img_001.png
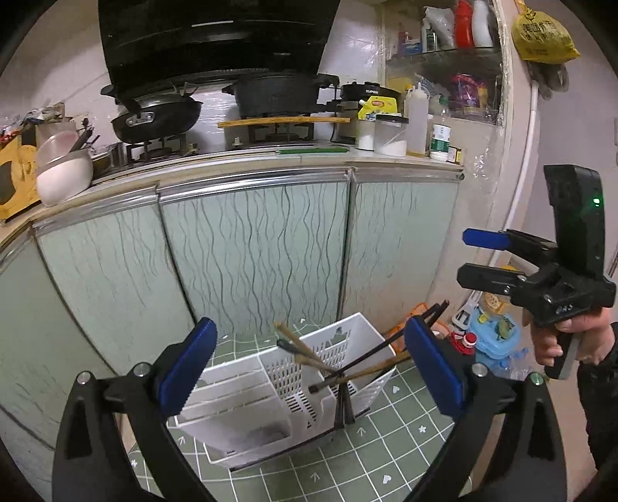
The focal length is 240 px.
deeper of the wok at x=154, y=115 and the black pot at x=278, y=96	The black pot
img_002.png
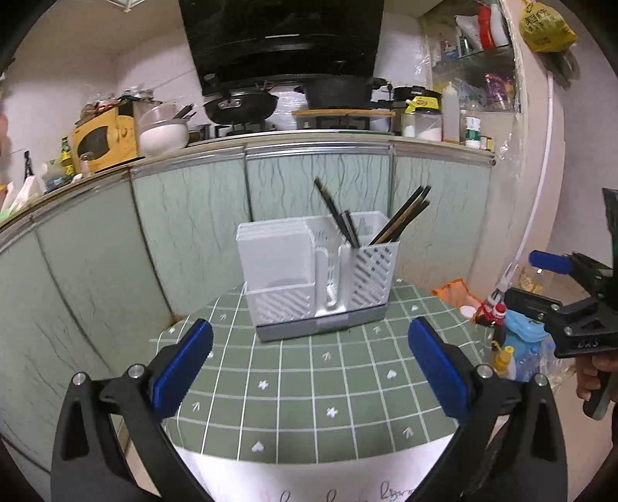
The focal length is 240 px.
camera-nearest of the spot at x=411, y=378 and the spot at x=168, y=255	The spot at x=411, y=378
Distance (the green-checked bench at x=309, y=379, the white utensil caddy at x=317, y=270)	6 inches
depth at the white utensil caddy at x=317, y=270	14 inches
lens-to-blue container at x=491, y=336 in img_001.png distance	26 inches
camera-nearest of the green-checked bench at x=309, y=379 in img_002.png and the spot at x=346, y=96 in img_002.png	The green-checked bench at x=309, y=379 in img_002.png
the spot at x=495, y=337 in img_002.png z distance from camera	22 inches
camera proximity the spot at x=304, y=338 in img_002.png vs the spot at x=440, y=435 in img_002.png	The spot at x=440, y=435 in img_002.png
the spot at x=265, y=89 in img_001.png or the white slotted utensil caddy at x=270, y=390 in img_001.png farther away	The spot at x=265, y=89 in img_001.png
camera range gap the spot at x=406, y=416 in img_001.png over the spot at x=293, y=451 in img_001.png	3 inches
